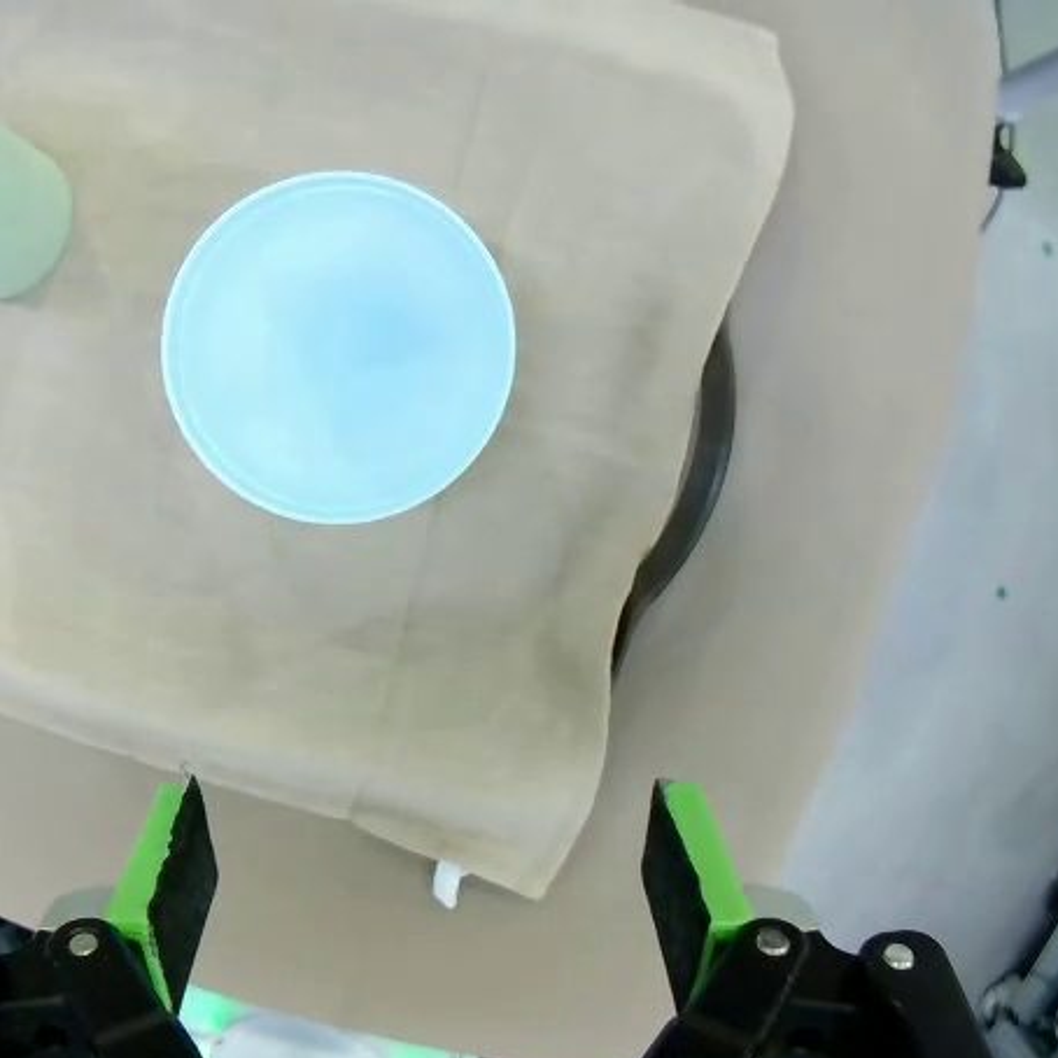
For the light blue bowl at pixel column 339, row 339 to be kept by the crop, which half of the frame should be trimmed off, right or left?
Answer: Right
Suppose the image were accidentally flipped top-to-bottom. On which side of centre would the light blue bowl at pixel column 339, row 339 then be, right or left?
Answer: Left
